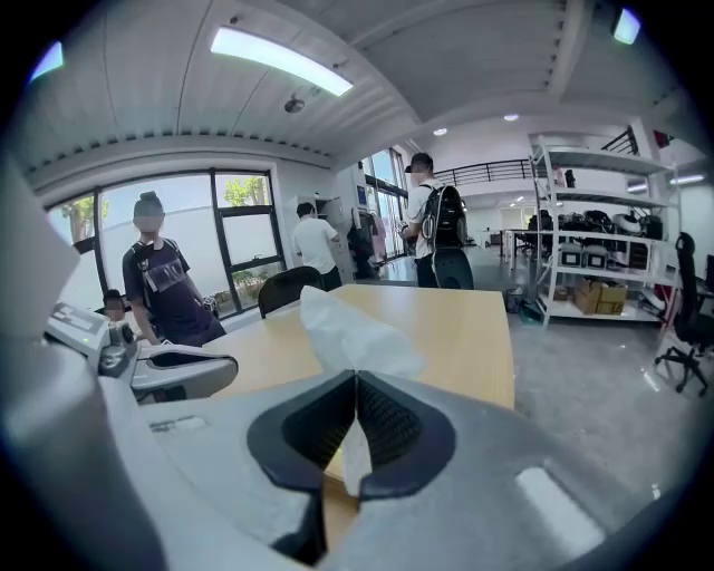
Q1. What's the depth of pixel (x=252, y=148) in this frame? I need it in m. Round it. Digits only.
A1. 1.7

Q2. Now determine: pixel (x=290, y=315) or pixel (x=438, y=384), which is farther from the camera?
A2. pixel (x=290, y=315)

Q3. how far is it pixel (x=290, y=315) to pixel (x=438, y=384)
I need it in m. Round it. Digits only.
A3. 0.7

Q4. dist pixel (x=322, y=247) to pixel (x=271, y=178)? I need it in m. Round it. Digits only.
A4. 1.6

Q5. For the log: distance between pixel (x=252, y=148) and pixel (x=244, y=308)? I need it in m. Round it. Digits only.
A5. 2.3

